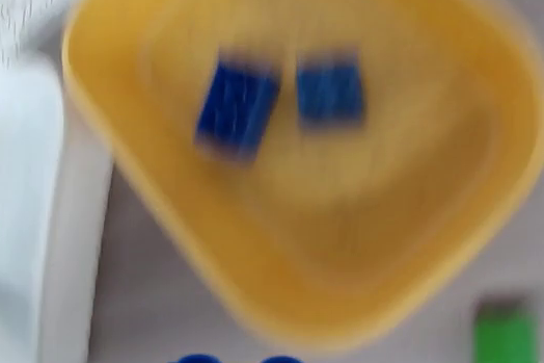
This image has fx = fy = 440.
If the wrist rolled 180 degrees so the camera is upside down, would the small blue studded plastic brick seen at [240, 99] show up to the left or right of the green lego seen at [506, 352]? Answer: Right
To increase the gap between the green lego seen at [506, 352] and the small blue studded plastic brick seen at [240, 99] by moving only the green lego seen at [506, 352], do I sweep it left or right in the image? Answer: Right
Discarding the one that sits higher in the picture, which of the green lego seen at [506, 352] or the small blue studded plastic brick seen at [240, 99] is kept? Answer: The green lego
